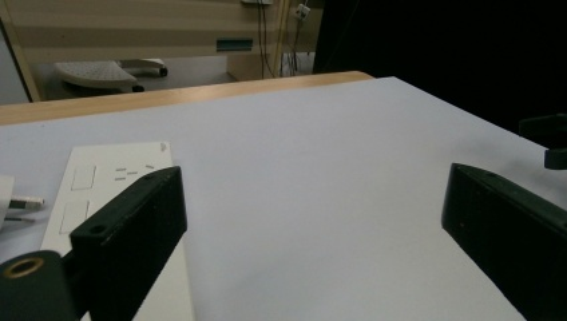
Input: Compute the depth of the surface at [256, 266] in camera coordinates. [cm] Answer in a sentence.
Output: The surface at [256, 266] is at a depth of 22.7 cm.
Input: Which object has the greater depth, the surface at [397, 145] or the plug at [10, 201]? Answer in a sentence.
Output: Measured from the camera, the farther of the surface at [397, 145] and the plug at [10, 201] is the surface at [397, 145].
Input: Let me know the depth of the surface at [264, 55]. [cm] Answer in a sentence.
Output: Relative to the camera, the surface at [264, 55] sits at a depth of 171.5 cm.
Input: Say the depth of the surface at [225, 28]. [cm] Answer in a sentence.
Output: In camera coordinates, the surface at [225, 28] has a depth of 148.2 cm.
